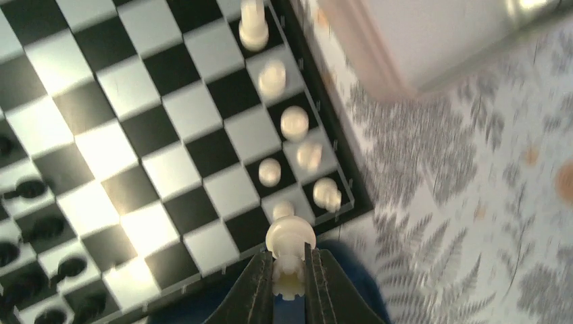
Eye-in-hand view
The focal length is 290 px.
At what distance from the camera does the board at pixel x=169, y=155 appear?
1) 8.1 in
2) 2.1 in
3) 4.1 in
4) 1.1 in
1
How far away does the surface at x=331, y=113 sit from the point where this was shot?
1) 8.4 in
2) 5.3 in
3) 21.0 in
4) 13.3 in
1
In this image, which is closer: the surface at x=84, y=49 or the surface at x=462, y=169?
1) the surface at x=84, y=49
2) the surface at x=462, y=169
1
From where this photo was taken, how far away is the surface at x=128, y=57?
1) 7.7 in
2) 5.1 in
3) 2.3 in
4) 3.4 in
1
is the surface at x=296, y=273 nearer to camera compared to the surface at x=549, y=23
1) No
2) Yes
2
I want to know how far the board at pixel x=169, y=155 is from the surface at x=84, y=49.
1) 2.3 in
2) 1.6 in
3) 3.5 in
3
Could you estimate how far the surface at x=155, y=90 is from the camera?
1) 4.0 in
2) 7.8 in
2
